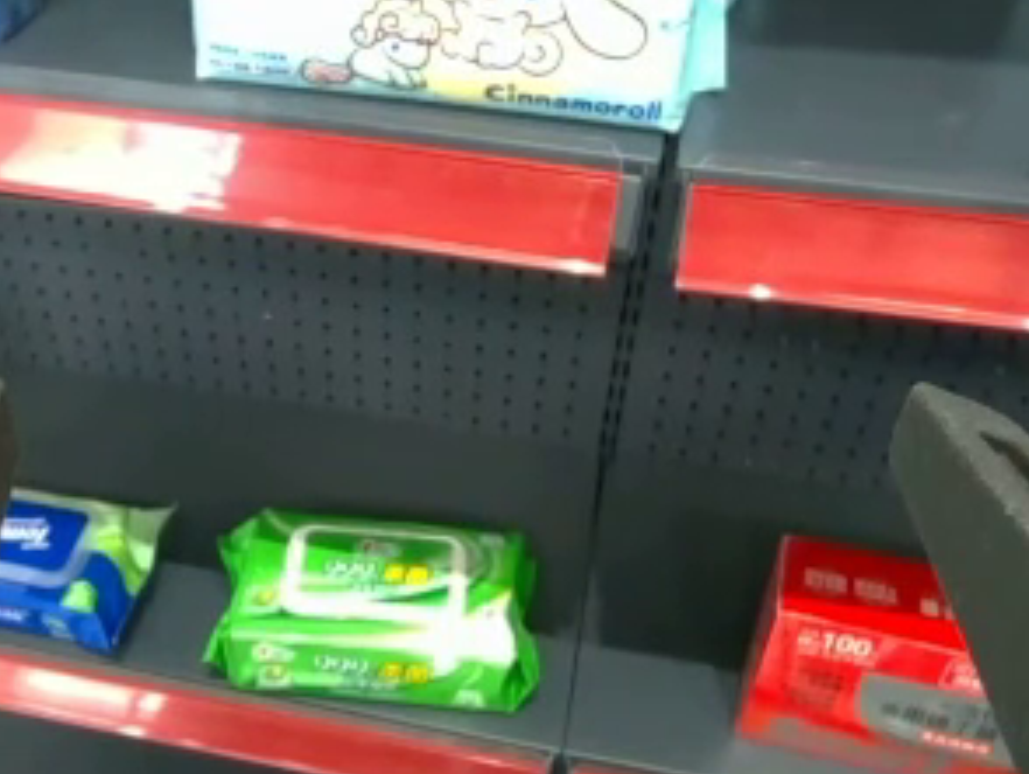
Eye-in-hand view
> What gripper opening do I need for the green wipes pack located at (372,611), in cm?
11.3
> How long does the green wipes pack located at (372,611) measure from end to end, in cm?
17.8
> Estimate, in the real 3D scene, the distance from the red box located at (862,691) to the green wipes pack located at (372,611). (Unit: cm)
28.9
